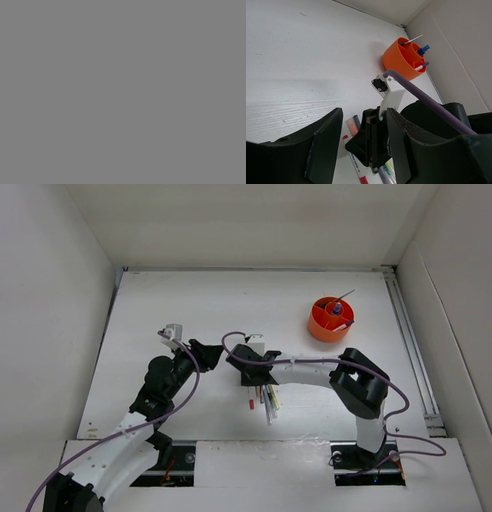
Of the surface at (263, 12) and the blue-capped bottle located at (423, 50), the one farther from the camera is the blue-capped bottle located at (423, 50).
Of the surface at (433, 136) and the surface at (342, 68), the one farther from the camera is the surface at (342, 68).
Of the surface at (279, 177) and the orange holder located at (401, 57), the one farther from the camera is the orange holder located at (401, 57).
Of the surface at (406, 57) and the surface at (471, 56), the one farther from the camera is the surface at (471, 56).
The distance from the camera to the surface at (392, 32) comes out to 73.9cm.
